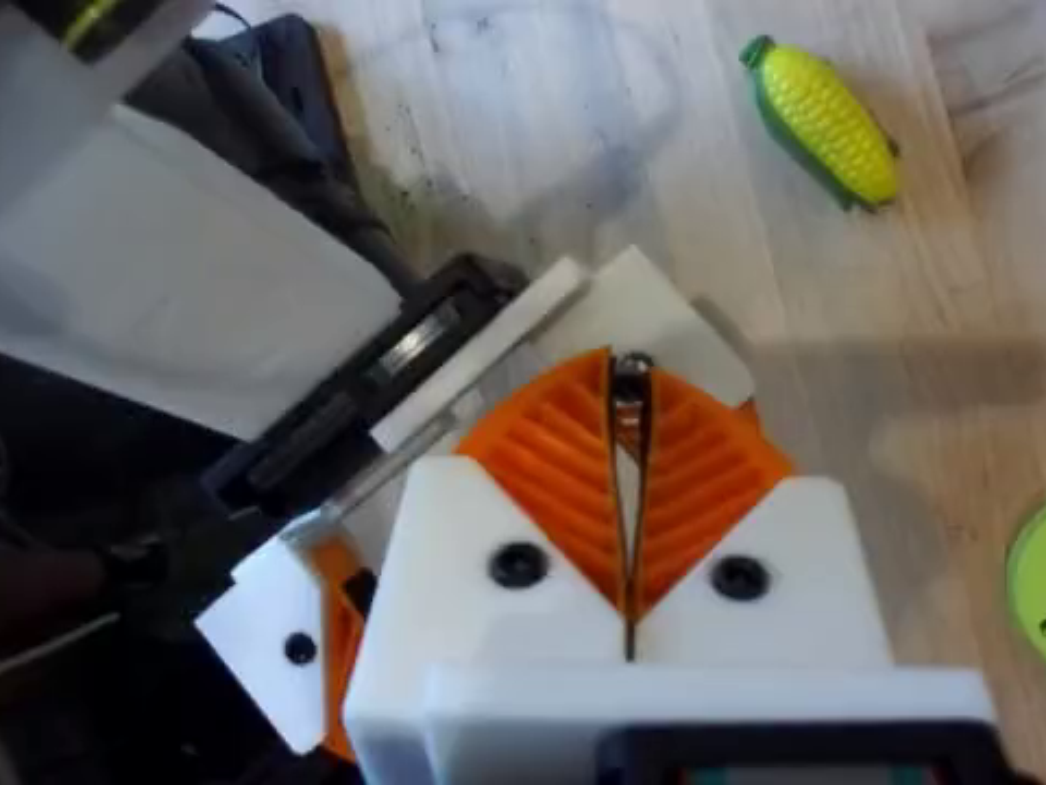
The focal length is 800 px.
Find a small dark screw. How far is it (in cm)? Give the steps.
Location: (519, 559)
Opposite edges: (489, 565), (548, 565)
Apparent size = 548 − 489 = 59 px
Actual size ≈ 1.1 cm
Distance = focal length × actual size ÷ apparent size = 800 × 1.1 ÷ 59 = 14.9 cm
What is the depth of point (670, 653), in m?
0.120
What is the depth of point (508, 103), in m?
0.413
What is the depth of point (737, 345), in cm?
39.4
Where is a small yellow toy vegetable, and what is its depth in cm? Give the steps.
Location: (820, 121)
Opposite edges: (752, 40), (885, 202)
Apparent size = √((885 − 752)² + (202 − 40)²) = 210 px
Actual size ≈ 9.6 cm
Distance = focal length × actual size ÷ apparent size = 800 × 9.6 ÷ 210 = 36.6 cm
